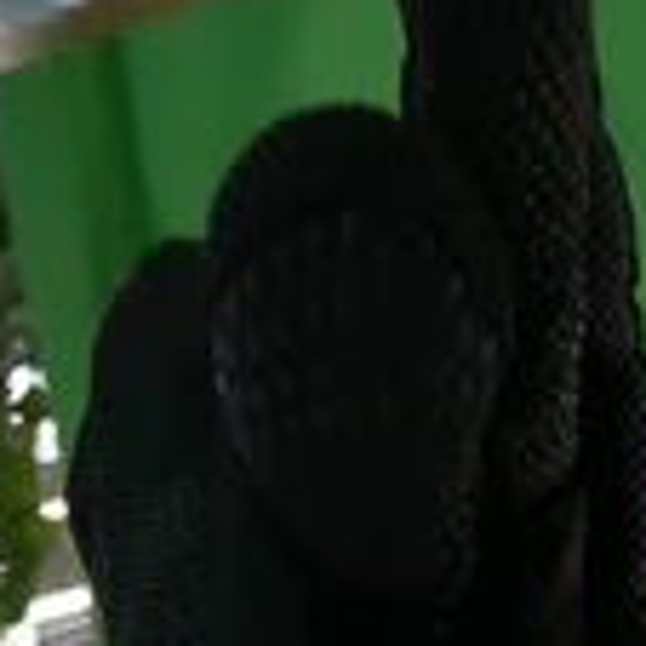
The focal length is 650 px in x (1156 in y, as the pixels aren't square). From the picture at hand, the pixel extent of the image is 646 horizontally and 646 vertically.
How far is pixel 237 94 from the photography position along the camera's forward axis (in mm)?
1386

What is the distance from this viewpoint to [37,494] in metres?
2.82

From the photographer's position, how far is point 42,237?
1.44m

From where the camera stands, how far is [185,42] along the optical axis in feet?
4.57

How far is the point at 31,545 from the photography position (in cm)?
283.9

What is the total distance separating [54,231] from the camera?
144.2cm

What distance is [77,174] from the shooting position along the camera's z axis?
1.43 meters

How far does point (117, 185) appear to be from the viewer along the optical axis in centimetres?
143.0
